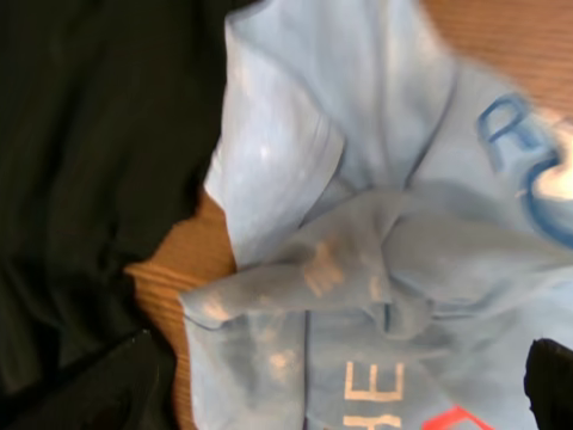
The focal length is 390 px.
With respect to the gripper, is the black garment near (94, 73) located on the left or on the right?
=> Left.
Advance the TCP 20 centimetres along its approach direction: would it remain short of the black garment near (94, 73)?
=> No.
